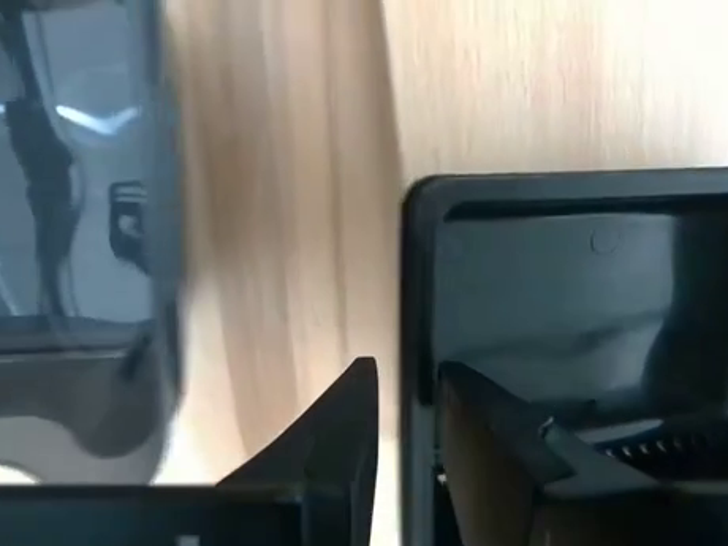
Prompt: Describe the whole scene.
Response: The camera looks closely at a light surface with wood grain. A dark, glossy object with rounded corners is on the left, and a black-rimmed object with a shiny inner surface is on the right. Dark gripper fingers reach in from the bottom of the view.

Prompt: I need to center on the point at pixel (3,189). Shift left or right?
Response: left

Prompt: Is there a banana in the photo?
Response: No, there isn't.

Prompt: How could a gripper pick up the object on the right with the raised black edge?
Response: Grip it by its edge.

